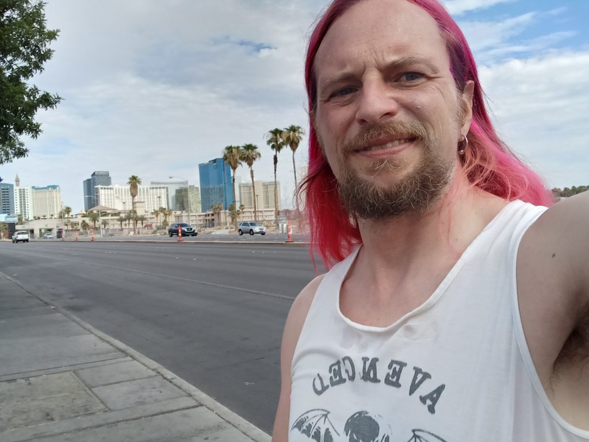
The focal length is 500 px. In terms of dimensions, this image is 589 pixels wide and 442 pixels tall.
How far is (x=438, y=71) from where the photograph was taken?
3.92ft

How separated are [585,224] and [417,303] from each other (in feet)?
1.41

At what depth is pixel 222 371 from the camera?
5.56 meters

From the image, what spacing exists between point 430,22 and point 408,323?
0.72m

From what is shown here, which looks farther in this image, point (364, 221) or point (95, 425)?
point (95, 425)

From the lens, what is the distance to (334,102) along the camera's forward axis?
4.26ft

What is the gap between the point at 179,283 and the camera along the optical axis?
42.2ft

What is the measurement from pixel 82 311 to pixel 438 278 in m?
9.88

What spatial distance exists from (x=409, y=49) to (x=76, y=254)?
2990 centimetres

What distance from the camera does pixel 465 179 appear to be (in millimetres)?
1282

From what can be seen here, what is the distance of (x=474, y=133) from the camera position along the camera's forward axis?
1.37 meters

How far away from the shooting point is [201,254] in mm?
22344

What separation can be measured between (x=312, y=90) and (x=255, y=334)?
588 cm

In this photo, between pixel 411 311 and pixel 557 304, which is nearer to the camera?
pixel 557 304

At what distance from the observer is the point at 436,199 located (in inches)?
47.3

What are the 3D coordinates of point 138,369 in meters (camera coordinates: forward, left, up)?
(5.54, 1.72, -1.64)

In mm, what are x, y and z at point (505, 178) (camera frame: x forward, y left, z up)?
(1299, -546, 109)

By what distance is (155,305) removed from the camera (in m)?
9.85

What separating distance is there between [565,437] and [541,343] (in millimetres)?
155

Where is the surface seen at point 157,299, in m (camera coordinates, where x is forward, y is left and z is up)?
(10.56, 2.89, -1.65)

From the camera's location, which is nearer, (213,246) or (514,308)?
(514,308)

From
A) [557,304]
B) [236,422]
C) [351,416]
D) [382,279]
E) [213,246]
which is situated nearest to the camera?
[557,304]

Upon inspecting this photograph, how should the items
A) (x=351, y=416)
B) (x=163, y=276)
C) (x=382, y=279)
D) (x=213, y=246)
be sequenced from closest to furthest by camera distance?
(x=351, y=416) < (x=382, y=279) < (x=163, y=276) < (x=213, y=246)
